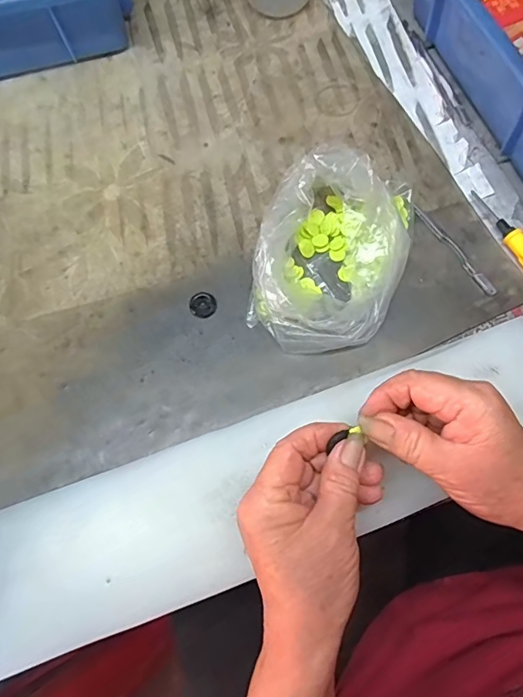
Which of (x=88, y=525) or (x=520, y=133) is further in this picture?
(x=520, y=133)

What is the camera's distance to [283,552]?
0.235 m

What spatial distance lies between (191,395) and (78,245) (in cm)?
16.3

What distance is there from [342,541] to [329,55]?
43.1 centimetres

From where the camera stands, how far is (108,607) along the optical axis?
0.295 m

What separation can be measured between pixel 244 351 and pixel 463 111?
0.977 feet

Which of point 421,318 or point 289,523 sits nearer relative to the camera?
point 289,523

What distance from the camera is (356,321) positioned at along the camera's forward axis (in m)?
0.341

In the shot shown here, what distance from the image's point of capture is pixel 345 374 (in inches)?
13.52

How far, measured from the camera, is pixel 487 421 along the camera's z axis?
0.235 meters

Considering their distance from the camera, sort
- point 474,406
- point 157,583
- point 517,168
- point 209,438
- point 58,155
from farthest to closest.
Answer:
point 58,155
point 517,168
point 209,438
point 157,583
point 474,406

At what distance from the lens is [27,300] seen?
15.04 inches

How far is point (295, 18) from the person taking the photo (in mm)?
461

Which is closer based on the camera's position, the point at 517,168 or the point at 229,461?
the point at 229,461

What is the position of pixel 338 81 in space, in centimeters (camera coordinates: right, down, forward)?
(7.3, -25.1, 43.3)

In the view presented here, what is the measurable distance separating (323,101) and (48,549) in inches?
16.47

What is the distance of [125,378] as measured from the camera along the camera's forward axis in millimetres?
354

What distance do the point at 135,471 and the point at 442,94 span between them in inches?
16.33

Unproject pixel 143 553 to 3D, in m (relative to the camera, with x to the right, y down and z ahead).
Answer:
(-0.073, 0.128, 0.307)

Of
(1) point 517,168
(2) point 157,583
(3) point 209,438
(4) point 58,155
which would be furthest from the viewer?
(4) point 58,155

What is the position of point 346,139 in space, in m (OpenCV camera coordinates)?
(0.077, -0.187, 0.413)

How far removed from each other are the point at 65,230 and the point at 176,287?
11.1 cm

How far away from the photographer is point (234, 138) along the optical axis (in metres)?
0.421
